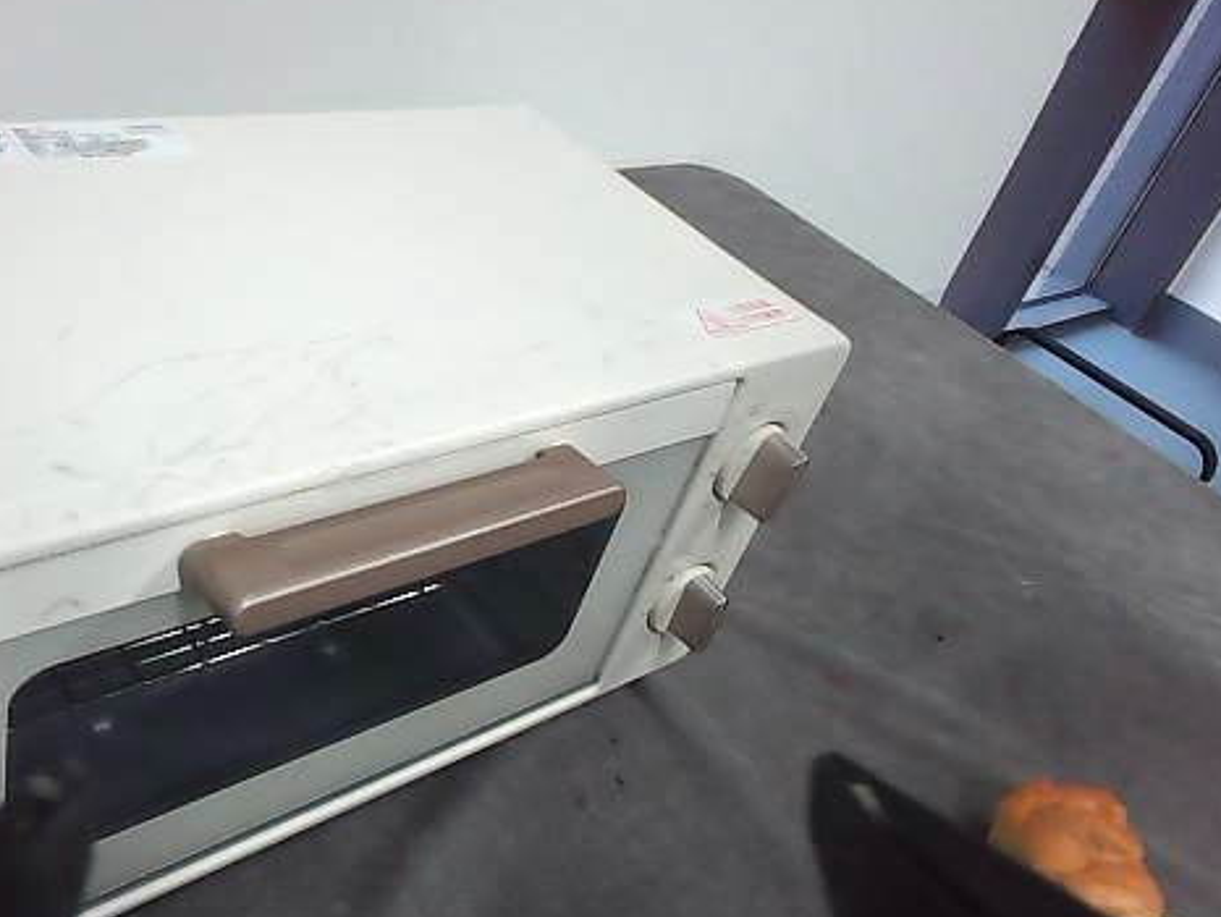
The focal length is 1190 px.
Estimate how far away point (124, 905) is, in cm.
39.3
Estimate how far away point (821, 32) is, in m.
1.131
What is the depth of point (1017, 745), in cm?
61.2
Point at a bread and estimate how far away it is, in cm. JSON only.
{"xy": [1088, 858], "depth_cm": 48.7}
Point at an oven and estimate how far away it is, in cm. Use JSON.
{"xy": [203, 430], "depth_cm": 30.6}
